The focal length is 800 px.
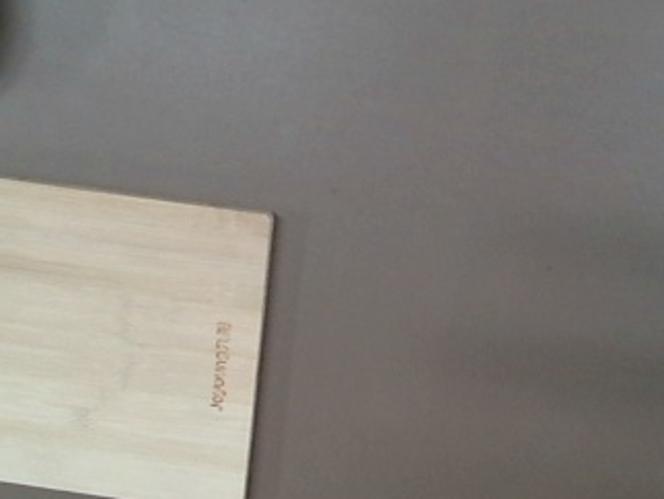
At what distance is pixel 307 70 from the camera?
56.9 cm

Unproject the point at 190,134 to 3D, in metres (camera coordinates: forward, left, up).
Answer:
(0.584, 0.101, 0.083)

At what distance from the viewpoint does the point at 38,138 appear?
1.951ft

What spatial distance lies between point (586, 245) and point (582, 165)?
5.9cm

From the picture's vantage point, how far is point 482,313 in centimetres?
58.8

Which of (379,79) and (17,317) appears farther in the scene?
(17,317)

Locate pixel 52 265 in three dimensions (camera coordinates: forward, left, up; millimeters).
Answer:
(597, 204, -12)

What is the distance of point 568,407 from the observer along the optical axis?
594 millimetres

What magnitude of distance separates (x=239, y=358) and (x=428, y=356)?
0.464 ft

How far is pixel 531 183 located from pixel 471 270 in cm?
7.6

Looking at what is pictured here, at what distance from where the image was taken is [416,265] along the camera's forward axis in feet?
1.924

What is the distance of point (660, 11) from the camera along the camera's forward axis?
0.541m

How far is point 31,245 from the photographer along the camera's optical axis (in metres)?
0.596

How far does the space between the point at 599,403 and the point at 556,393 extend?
0.112 feet

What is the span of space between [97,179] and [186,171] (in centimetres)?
6.6

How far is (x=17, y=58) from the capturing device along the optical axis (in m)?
0.586

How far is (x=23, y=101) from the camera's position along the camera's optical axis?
0.591m

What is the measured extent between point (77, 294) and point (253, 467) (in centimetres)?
18.8

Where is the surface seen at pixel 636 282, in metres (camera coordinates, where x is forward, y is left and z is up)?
(0.574, -0.225, -0.024)

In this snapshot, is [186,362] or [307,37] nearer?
[307,37]
